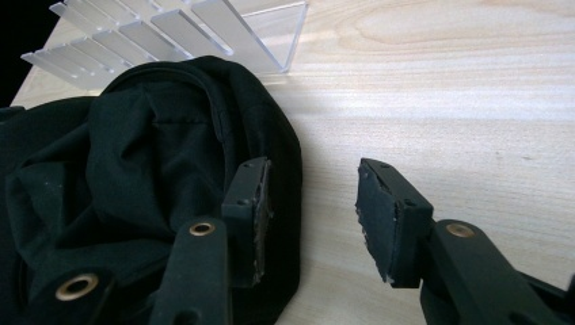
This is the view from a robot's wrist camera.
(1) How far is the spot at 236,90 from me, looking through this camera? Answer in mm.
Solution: ~156 mm.
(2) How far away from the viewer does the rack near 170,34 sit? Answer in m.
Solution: ~0.194 m.
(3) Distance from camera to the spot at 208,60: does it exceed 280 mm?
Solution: Nope.
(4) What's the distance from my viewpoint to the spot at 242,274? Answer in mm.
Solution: ~75 mm.
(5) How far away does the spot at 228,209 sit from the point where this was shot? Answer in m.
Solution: ~0.072 m.
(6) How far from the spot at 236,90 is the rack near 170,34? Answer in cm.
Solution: ~7.9 cm.
